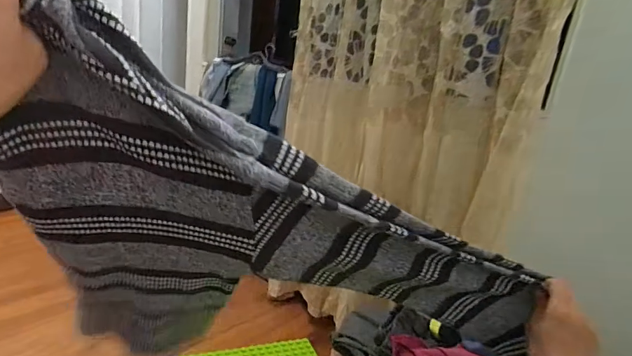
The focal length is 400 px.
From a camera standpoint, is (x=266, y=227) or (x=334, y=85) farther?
(x=334, y=85)

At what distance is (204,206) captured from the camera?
377 mm

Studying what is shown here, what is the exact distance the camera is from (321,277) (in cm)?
46.0

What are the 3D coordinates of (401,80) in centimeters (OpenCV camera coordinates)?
(20.8, -23.9, 101.5)

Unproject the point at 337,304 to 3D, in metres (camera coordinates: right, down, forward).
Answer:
(0.062, 0.384, 1.196)

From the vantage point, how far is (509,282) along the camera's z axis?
50.3 cm

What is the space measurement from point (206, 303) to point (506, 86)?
2.484 feet

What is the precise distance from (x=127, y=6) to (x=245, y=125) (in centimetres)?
206.7

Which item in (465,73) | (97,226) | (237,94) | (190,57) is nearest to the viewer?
(97,226)

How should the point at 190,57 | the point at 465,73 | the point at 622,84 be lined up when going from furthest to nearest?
the point at 190,57, the point at 465,73, the point at 622,84

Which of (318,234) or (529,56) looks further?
(529,56)

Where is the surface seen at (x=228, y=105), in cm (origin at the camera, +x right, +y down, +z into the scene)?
(-33.8, -27.5, 152.1)

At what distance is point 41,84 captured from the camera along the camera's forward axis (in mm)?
295

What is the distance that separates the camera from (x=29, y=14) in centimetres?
25.4

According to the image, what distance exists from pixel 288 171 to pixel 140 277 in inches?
9.13

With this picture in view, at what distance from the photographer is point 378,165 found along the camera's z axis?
3.515ft

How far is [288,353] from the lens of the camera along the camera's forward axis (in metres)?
0.751

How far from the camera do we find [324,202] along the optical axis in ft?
1.179

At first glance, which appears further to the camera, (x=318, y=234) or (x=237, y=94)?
(x=237, y=94)

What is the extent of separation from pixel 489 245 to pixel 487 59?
0.409 m

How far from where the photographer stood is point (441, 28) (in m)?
0.929

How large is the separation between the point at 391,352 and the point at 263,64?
1104 millimetres

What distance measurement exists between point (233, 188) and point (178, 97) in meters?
0.102
